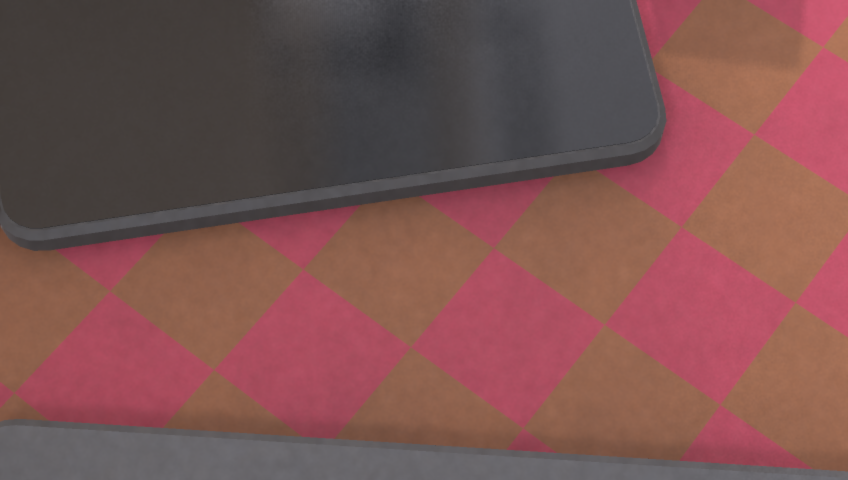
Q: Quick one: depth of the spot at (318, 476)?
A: 0.315 meters
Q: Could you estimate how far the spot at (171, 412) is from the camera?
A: 0.333 meters
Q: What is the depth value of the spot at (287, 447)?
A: 0.318 meters
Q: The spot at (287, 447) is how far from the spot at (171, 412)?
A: 0.029 meters
